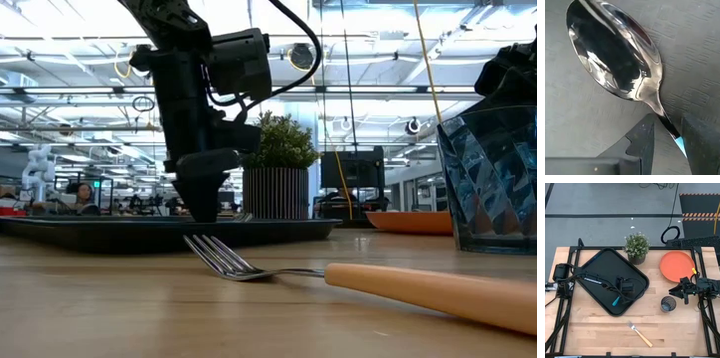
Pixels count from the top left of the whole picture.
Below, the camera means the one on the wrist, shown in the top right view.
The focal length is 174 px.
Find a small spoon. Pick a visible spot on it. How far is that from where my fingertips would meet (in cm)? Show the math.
Where the fingertips would meet: at (668, 124), depth: about 11.0 cm
Small spoon: at (615, 54), depth: about 10.4 cm
Ahead = object depth - fingertip depth = 10.4 - 11.0 = -0.6 cm
Right of the fingertips: about -3.2 cm
Down from the fingertips: about -4.2 cm
Straight-line distance = sqrt(ahead^2 + right^2 + down^2) = sqrt((-0.6)^2 + (-3.2)^2 + (-4.2)^2) = 5.3 cm
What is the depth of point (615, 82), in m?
0.109
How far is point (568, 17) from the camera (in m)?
0.107
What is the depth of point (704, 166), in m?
0.070
